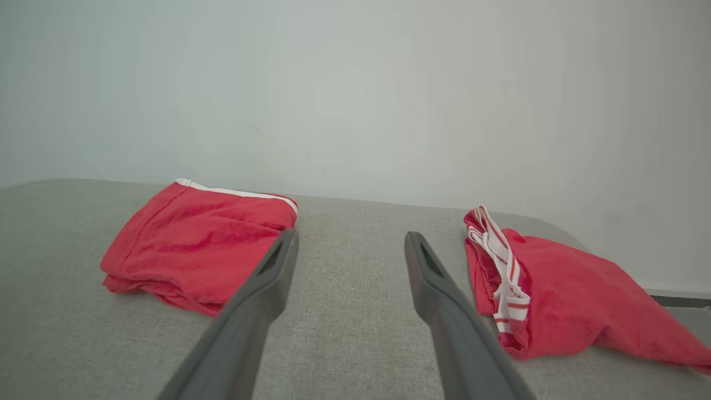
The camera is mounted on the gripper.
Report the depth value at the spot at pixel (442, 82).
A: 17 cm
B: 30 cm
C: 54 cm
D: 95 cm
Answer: C
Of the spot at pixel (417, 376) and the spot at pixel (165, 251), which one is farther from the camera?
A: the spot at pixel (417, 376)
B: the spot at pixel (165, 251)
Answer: B
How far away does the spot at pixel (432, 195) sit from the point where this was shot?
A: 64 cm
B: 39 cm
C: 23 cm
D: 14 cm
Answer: A
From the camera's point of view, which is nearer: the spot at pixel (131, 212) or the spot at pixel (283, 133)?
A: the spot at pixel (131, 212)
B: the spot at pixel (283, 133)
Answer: A
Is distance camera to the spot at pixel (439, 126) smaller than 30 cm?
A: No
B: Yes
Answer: A
